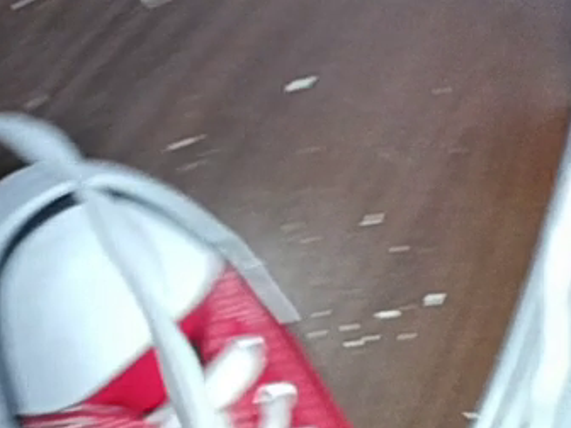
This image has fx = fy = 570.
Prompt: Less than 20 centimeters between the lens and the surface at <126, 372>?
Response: Yes.

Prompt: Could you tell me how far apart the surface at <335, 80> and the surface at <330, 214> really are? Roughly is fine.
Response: 6 centimeters.

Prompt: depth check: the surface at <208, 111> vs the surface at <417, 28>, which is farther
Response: The surface at <417, 28>.

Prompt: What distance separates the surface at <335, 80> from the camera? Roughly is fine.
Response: 24 centimeters.

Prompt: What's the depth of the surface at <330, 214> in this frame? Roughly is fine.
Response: 23 centimeters.

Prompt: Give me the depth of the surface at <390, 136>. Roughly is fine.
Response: 26 centimeters.

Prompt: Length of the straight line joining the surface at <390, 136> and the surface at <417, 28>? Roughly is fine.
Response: 7 centimeters.

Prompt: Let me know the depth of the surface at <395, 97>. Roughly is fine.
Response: 26 centimeters.

